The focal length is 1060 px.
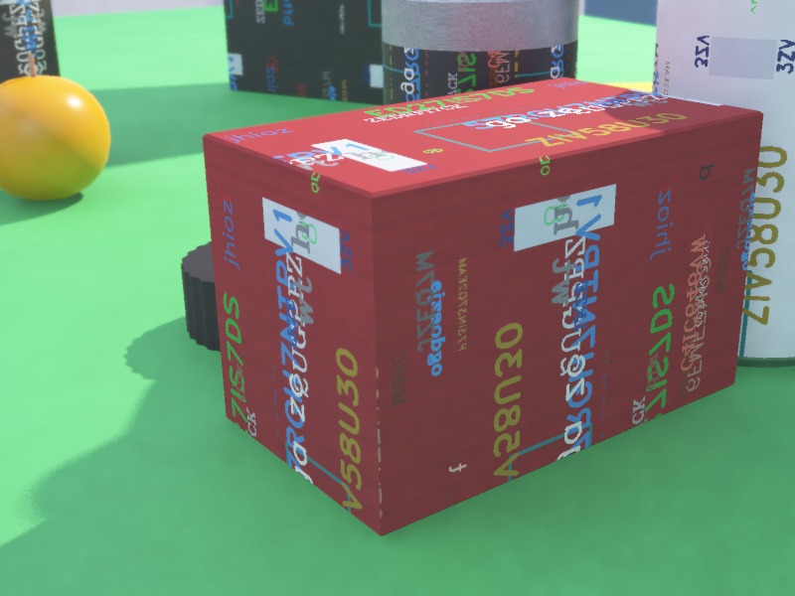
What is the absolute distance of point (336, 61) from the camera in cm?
71.6

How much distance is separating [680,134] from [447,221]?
0.240 ft

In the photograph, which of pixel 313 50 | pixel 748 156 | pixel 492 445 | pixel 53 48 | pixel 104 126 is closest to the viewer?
pixel 492 445

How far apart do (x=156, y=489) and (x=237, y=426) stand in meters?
0.035

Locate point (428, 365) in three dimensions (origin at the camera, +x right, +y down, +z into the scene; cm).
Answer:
(0.7, 1.5, 23.0)

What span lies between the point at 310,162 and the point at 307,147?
15 mm

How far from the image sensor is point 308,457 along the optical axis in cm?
25.5

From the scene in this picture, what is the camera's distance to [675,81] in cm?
30.1

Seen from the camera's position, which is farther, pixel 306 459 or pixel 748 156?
pixel 748 156

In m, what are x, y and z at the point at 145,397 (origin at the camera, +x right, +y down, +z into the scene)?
(-0.072, 0.029, 0.304)

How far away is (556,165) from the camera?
0.236 m

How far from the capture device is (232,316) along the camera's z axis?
0.272m

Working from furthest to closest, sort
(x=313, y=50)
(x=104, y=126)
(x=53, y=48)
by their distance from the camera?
(x=313, y=50) > (x=53, y=48) > (x=104, y=126)

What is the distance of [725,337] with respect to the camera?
0.967 feet

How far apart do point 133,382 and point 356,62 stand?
1.434 ft

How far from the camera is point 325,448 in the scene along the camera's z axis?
0.811ft

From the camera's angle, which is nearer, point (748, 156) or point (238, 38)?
point (748, 156)

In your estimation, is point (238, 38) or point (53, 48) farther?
point (238, 38)

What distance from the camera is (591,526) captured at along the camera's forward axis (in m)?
0.239

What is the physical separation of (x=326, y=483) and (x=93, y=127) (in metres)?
0.292

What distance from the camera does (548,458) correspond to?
0.863ft

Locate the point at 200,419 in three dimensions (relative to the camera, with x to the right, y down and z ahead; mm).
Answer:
(-54, 33, 291)

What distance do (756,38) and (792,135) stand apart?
0.028 m
